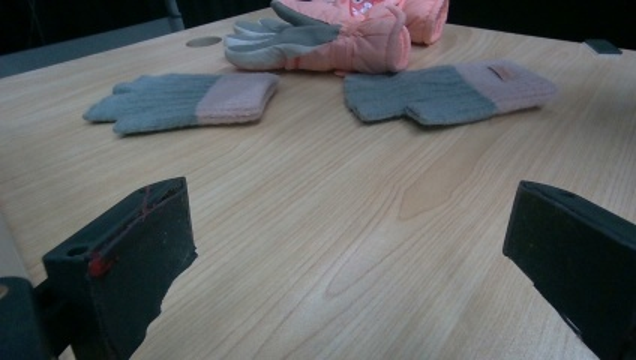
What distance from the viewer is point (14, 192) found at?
0.209m

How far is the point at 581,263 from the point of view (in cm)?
6.8

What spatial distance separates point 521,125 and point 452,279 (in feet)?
0.515

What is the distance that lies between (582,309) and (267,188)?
0.521 ft

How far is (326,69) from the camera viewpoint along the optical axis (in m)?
0.323

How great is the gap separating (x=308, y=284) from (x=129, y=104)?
24.1 cm

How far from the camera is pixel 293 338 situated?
127 millimetres

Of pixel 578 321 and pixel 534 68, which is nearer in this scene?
pixel 578 321

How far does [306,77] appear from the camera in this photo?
0.333 m

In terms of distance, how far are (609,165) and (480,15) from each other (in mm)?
420

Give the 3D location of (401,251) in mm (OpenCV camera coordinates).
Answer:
(40, 34, 157)

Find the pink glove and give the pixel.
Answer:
(360, 8)

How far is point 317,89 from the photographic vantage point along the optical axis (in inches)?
12.10

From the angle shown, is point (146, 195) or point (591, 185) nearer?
point (146, 195)

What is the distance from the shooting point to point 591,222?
67mm

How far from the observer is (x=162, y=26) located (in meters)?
1.533

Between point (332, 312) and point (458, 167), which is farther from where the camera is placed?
point (458, 167)

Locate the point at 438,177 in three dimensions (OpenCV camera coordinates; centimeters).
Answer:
(7.3, -0.2, 19.8)
